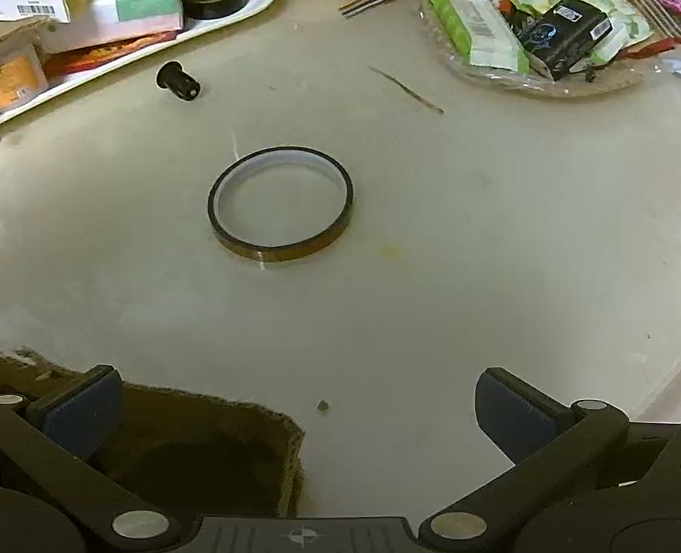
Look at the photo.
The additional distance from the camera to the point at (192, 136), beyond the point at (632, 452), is 11.8 in.
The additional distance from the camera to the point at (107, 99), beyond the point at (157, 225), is 3.1 in.
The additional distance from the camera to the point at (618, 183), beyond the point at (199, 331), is 2.3 in.
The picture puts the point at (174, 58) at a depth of 17.2 in.
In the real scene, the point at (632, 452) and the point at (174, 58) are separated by 18.3 in, point to point.
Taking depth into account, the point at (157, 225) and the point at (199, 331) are 3.4 in apart.
